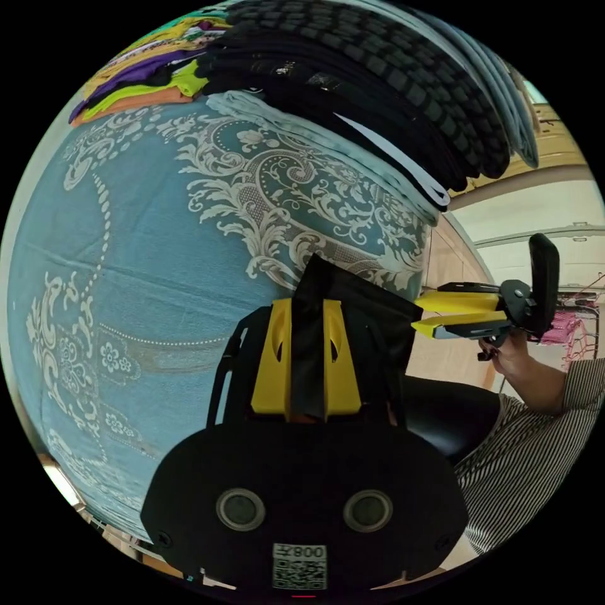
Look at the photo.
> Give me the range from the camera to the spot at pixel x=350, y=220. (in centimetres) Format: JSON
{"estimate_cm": 17.2}
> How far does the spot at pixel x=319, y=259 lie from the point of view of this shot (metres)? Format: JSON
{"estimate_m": 0.157}
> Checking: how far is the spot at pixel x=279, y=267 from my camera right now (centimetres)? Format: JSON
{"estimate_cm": 15.3}
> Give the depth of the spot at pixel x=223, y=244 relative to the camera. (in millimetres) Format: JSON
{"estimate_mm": 137}
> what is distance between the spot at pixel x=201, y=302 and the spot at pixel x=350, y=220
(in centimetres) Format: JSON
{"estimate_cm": 16.6}
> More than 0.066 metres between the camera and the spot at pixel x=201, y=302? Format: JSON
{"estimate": true}
